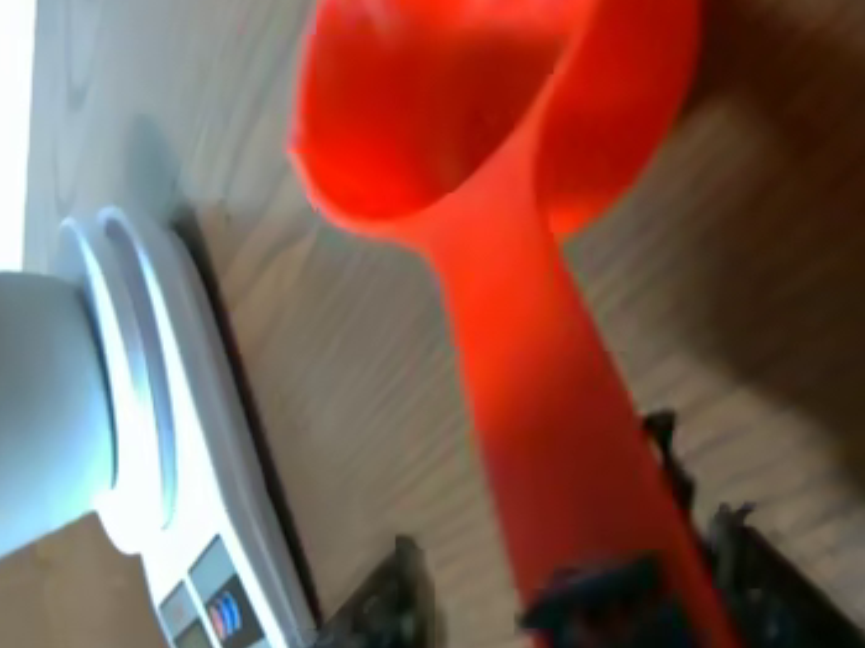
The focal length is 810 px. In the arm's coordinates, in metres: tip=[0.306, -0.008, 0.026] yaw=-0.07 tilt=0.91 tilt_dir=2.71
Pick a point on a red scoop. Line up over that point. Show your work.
Red scoop: pixel (502, 48)
Going straight down, the gripper lands at: (761, 522)
Gap right in the picture ≈ -0.038 m
Gap up in the picture ≈ 0.073 m
Picture right, in the arm's axes = (cos(yaw), sin(yaw)) = (cos(-0.07), sin(-0.07)) = (0.998, -0.070)
Picture up, in the arm's axes = (-sin(yaw), cos(yaw)) = (0.070, 0.998)
Move = gap right × picture right + gap up × picture up = -0.038 × (0.998, -0.070) + 0.073 × (0.070, 0.998) = (-0.033, 0.076) m
Target = tip + move = (0.306, -0.008) + (-0.033, 0.076) = (0.273, 0.068) m
Length of the move = √((-0.033)² + 0.076²) = 0.083 m
Lined up before moving (within 0.02 m)? 0.083 ≥ 0.02, so no
